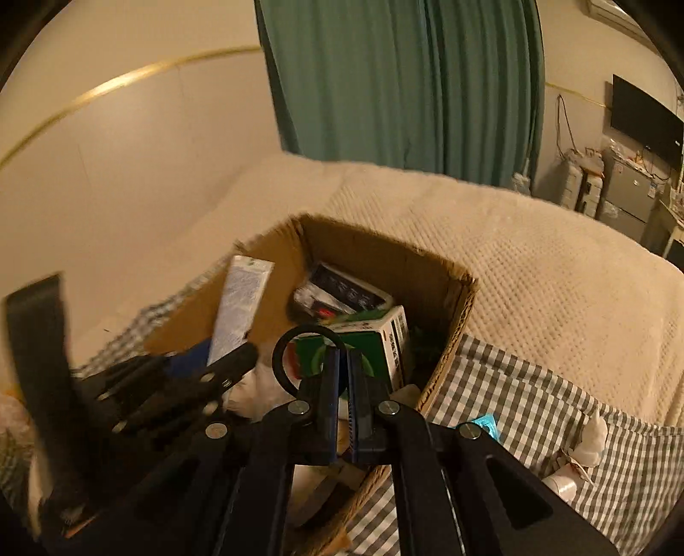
> From the camera, how far is the spot at (541, 303)?
Roughly 28.3 centimeters.
> I'm wondering how far the spot at (489, 151) is from the spot at (476, 373).
Looks like 210.2 centimeters.
> Ranking the spot at (296, 72) and the spot at (489, 151) by distance from the camera, which comes out farther?
That would be the spot at (489, 151).
> between the spot at (402, 105) and the spot at (345, 143) which is further from camera
The spot at (402, 105), it's more distant.
